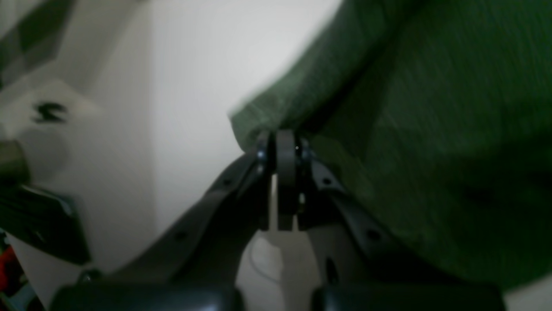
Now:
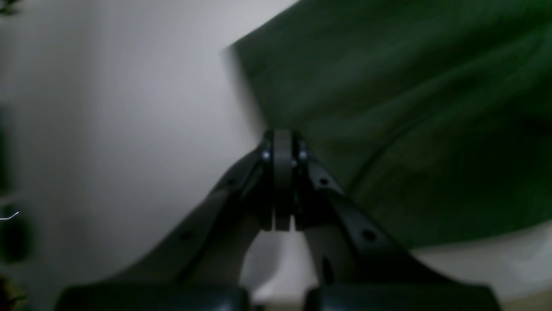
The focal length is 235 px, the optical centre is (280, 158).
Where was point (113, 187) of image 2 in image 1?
hidden
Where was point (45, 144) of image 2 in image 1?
[124, 228]
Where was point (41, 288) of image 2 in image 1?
out of view
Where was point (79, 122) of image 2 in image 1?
[152, 212]
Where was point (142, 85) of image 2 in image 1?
[202, 185]
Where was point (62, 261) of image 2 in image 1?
out of view
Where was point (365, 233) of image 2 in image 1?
on the gripper
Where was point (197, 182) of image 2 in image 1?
[253, 262]
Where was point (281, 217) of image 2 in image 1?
on the gripper
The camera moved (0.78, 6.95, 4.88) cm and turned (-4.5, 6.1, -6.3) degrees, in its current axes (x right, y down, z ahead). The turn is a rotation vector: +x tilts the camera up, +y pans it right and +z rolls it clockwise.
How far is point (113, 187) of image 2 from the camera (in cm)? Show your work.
In image 1: hidden, so can't triangulate
Depth ≈ 26.6 cm
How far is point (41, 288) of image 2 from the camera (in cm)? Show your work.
In image 1: out of view, so can't triangulate
Depth ≈ 34.1 cm
